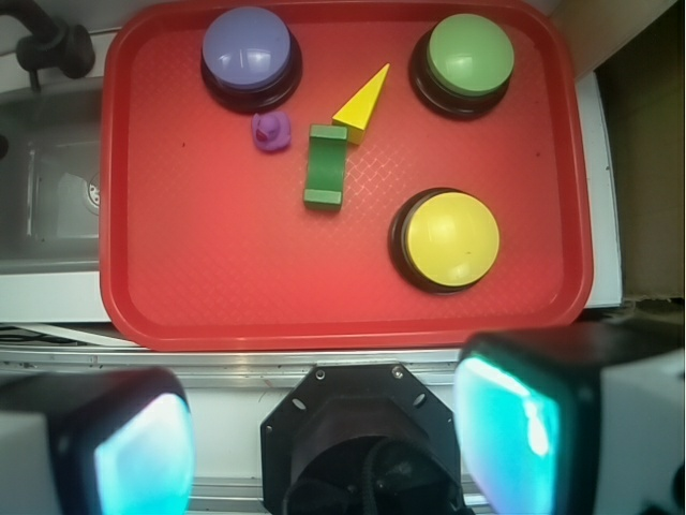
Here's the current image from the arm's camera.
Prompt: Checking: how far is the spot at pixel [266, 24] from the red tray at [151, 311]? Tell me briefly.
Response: Straight line: 257 mm.

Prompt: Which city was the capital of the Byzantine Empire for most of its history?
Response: Constantinople was its capital for most of its history.

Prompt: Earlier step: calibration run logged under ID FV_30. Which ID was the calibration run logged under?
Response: FV_30

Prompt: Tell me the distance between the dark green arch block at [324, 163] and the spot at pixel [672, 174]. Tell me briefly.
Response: Around 295 mm, point to point.

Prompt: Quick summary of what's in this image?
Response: A red tray holding three round domed buttons, a green block, a yellow wedge and a small purple toy, with a sink to the left and gripper parts at the bottom.

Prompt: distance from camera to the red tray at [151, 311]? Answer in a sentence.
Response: It's roughly 301 mm from the lens.

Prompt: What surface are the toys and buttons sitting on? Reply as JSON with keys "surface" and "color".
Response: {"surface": "tray", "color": "red"}

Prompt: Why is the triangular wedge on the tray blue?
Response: It isn't blue, the wedge is yellow.

